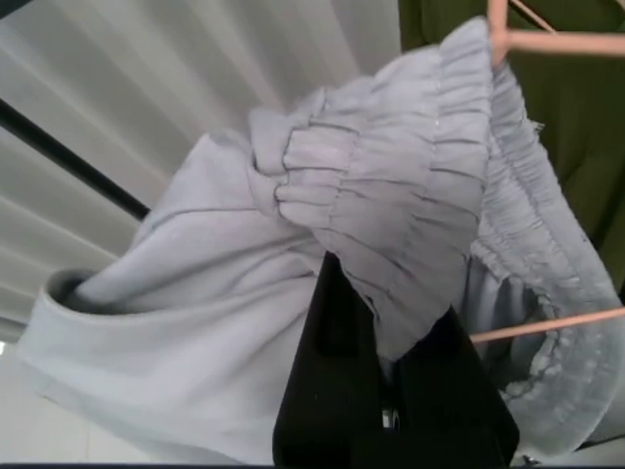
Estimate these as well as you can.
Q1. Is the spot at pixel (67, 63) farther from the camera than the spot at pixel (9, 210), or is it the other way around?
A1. the spot at pixel (9, 210)

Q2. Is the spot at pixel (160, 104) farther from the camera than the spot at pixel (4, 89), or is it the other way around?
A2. the spot at pixel (160, 104)

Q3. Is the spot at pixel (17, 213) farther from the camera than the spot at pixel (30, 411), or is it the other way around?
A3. the spot at pixel (30, 411)

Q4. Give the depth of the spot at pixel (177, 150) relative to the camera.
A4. 1.30 meters

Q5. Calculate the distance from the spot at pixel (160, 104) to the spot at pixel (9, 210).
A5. 0.59 meters

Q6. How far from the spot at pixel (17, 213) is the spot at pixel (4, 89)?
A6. 0.46 meters

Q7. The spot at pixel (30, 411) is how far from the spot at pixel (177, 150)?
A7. 1.19 meters

